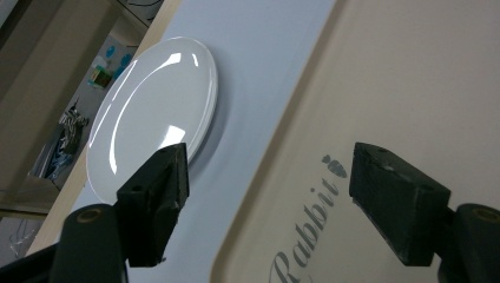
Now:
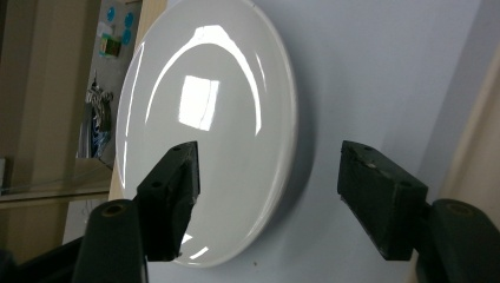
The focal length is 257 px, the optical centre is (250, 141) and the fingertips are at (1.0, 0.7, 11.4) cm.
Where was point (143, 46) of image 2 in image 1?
[134, 63]
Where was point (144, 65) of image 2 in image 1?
[129, 79]
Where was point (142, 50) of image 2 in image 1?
[132, 65]
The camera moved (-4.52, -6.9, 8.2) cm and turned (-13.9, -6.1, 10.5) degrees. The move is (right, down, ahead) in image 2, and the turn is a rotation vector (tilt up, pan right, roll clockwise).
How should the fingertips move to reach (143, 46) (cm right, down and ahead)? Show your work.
Same point in image 1: (134, 63)
Lens distortion: small
With the camera's turn undone = (134, 63) rotated by (13.9, 6.1, -10.5) degrees = (137, 16)
Shift in y = 16 − 46 = -30 px
Pixels from centre = 16 − 141 = -125 px
Depth = (focal length × move down − pixels from centre × move ahead) ÷ shift = (257 × (-6.9) − (-125) × 8.2) ÷ (-30) = (-1773.3 − (-1025)) ÷ (-30) = -748.3 ÷ (-30) = 24.9 cm
Right of the camera ≈ -10.5 cm
Down from the camera ≈ -9.4 cm
From the fingertips = (right, down, depth) − fingertips = (-10.5, -9.4, 24.9) − (1.0, 0.7, 11.4) = (-11.5, -10.1, 13.5) cm
Would the fingertips close on that exact spot? no
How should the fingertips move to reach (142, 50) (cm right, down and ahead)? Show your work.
Same point in image 1: (132, 65)
Lens distortion: small
With the camera's turn undone = (132, 65) rotated by (13.9, 6.1, -10.5) degrees = (136, 19)
Shift in y = 19 − 50 = -31 px
Pixels from centre = 19 − 141 = -122 px
Depth = (focal length × move down − pixels from centre × move ahead) ÷ shift = (257 × (-6.9) − (-122) × 8.2) ÷ (-31) = (-1773.3 − (-1000.4)) ÷ (-31) = -772.9 ÷ (-31) = 24.9 cm
Right of the camera = (x − centre x) × depth ÷ focal length = (142 − 250) × 24.9 ÷ 257 = -10.5 cm
Down from the camera = (y − centre y) × depth ÷ focal length = (50 − 141) × 24.9 ÷ 257 = -8.8 cm
From the fingertips = (right, down, depth) − fingertips = (-10.5, -8.8, 24.9) − (1.0, 0.7, 11.4) = (-11.5, -9.5, 13.5) cm
Would the fingertips close on that exact spot? no
